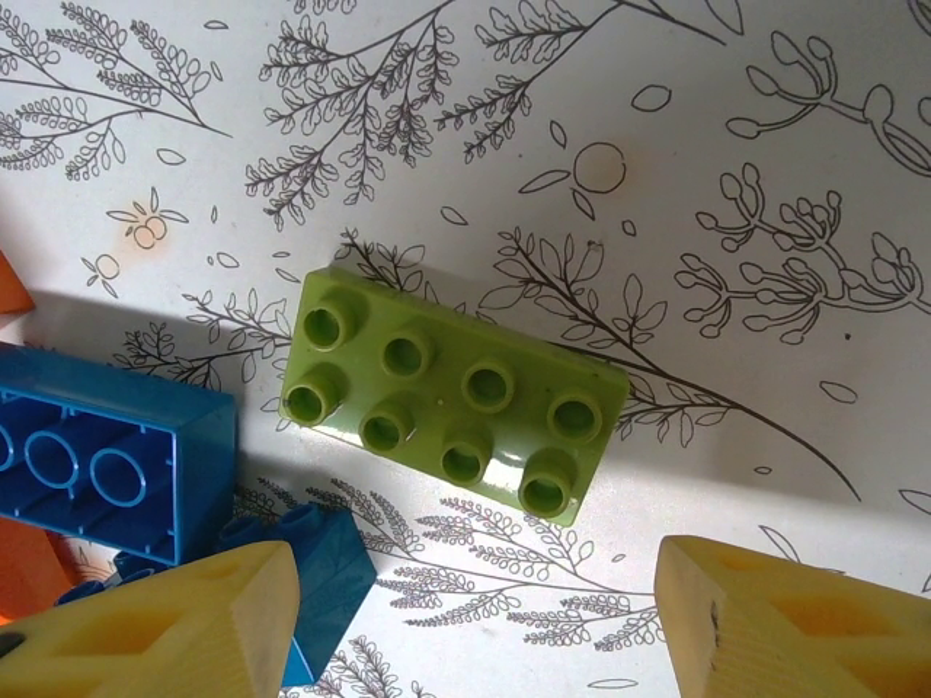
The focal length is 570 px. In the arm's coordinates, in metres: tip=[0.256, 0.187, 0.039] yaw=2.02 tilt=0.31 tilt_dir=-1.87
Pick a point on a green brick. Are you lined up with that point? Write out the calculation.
Green brick: at (451, 393)
Spot straight below the gripper: (497, 507)
Offset right in the image ≈ -0.008 m
Offset up in the image ≈ 0.024 m
Image right, in the arm's axes = (cos(yaw), sin(yaw)) = (cos(2.02), sin(2.02)) = (-0.434, 0.901)
Image up, in the arm's axes = (-sin(yaw), cos(yaw)) = (-0.901, -0.434)
Move = offset right · image right + offset up · image up = -0.008 · (-0.434, 0.901) + 0.024 · (-0.901, -0.434) = (-0.018, -0.018) m
Target = tip + move = (0.256, 0.187) + (-0.018, -0.018) = (0.238, 0.169) m
Distance to move = √((-0.018)² + (-0.018)²) = 0.025 m
Lined up (within 0.02 m)? 0.025 ≥ 0.02, so no
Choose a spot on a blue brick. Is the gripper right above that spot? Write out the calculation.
Blue brick: at (102, 451)
Spot straight below the gripper: (497, 507)
Offset right in the image ≈ -0.079 m
Offset up in the image ≈ 0.011 m
Image right, in the arm's axes = (cos(yaw), sin(yaw)) = (cos(2.02), sin(2.02)) = (-0.434, 0.901)
Image up, in the arm's axes = (-sin(yaw), cos(yaw)) = (-0.901, -0.434)
Move = offset right · image right + offset up · image up = -0.079 · (-0.434, 0.901) + 0.011 · (-0.901, -0.434) = (0.024, -0.076) m
Target = tip + move = (0.256, 0.187) + (0.024, -0.076) = (0.280, 0.111) m
Distance to move = √(0.024² + (-0.076)²) = 0.080 m
Lined up (within 0.02 m)? 0.080 ≥ 0.02, so no
